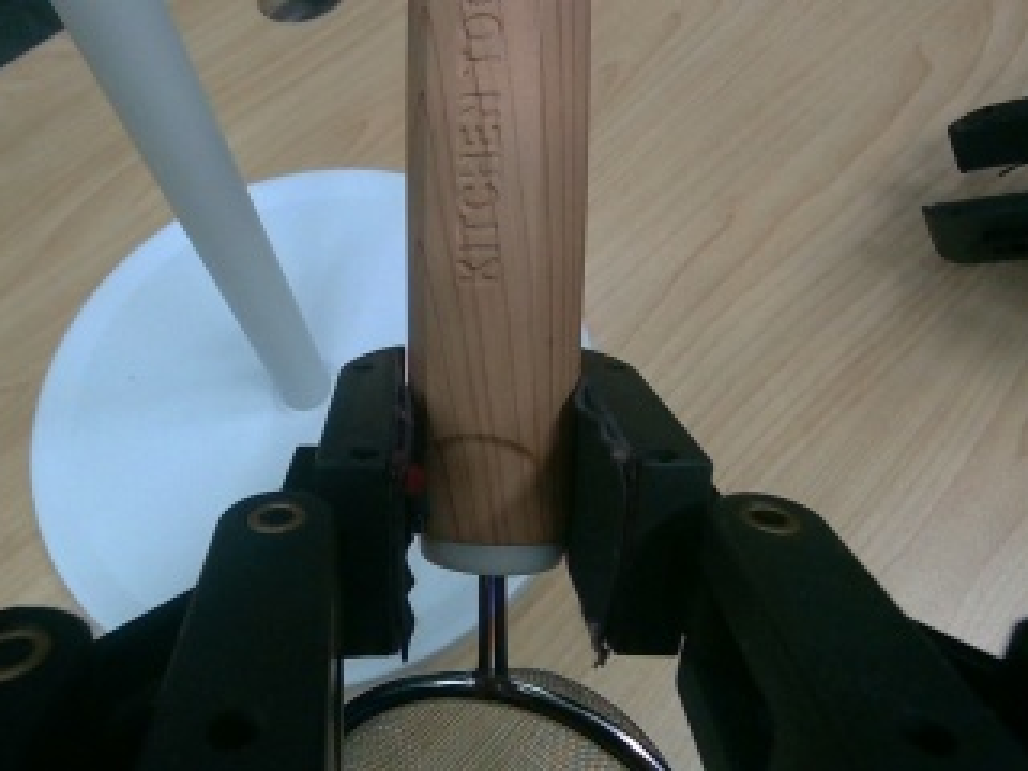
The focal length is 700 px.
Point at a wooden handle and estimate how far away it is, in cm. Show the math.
Location: (496, 49)
Edge pixels: (412, 287), (579, 287)
Size in the image = 579 - 412 = 167 px
Physical size ≈ 2.2 cm
Depth = focal length * physical size / size in the image = 700 * 2.2 / 167 = 9.2 cm
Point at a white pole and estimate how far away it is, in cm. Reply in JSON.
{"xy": [130, 46], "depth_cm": 13.2}
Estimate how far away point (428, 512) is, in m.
0.098
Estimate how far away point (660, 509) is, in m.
0.076
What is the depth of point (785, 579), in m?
0.063
